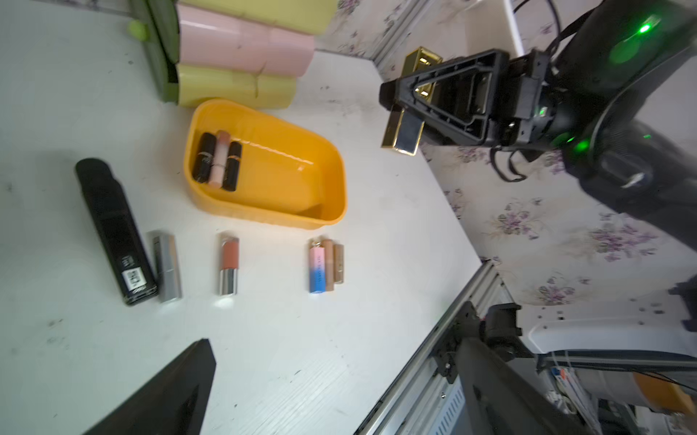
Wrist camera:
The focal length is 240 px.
camera to the black tube at (113, 233) distance pls
Measure in cm.
=> About 25.2 cm
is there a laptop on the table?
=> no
need distance the silver lipstick at (168, 268) to the gold lipstick at (403, 131)
Measure in cm.
=> About 29.7 cm
Camera-to-gold lipstick at (403, 131) range? Measure in cm.
=> About 19.9 cm
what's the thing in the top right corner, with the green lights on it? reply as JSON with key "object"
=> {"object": "black robot arm"}
quick q: the silver lipstick at (168, 268) under 20 cm from the cam? (Y/N)
=> N
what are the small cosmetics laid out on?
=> a white tabletop
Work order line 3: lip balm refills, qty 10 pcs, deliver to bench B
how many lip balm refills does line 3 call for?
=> Line 3 calls for 10 pcs.
